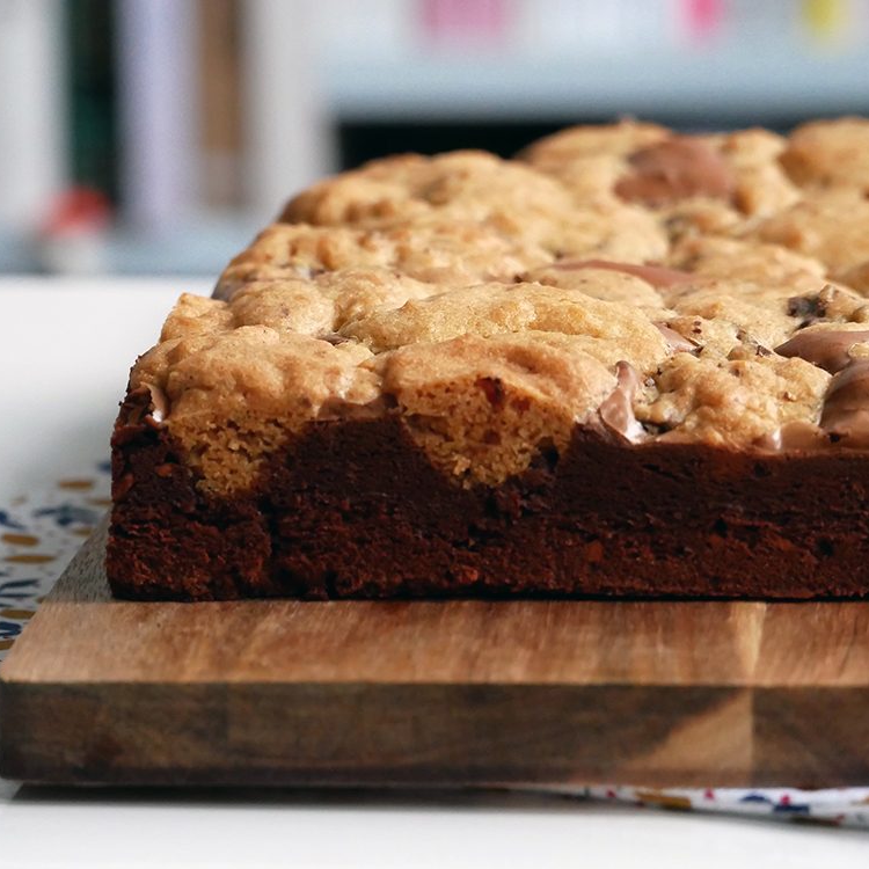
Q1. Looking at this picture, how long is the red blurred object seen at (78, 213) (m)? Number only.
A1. 0.04

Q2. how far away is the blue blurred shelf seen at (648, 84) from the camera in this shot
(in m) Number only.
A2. 1.63

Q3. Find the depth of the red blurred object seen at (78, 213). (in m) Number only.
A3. 1.69

